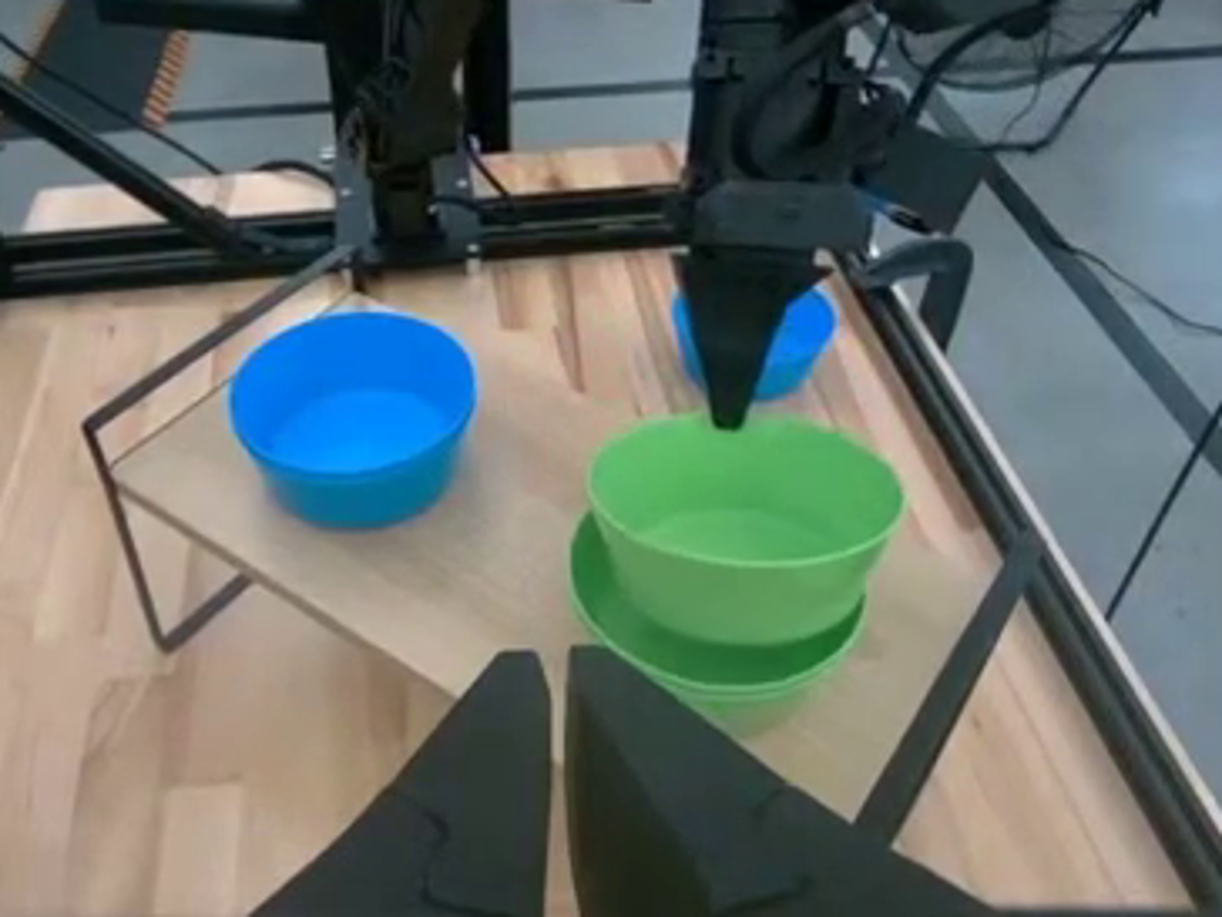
required jaw opening for the blue bowl located at column 354, row 387: 11.6 cm.
farther object (the blue bowl located at column 354, row 387 | the green bowl located at column 750, row 515): The blue bowl.
